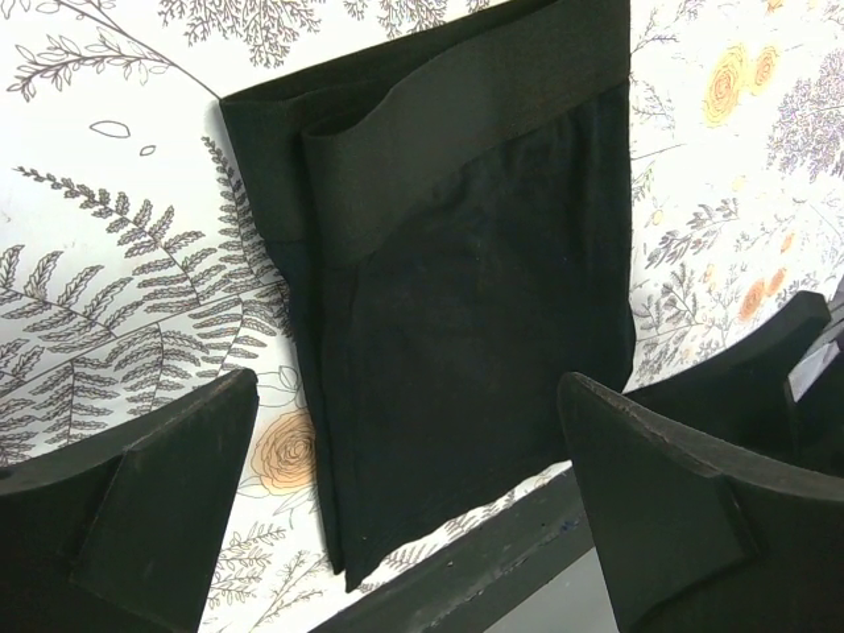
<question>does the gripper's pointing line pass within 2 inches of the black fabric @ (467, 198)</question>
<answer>yes</answer>
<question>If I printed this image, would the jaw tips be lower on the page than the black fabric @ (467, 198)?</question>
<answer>yes</answer>
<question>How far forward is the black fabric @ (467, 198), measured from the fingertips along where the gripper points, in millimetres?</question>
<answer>78</answer>
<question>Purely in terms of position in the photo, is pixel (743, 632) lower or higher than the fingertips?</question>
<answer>lower</answer>
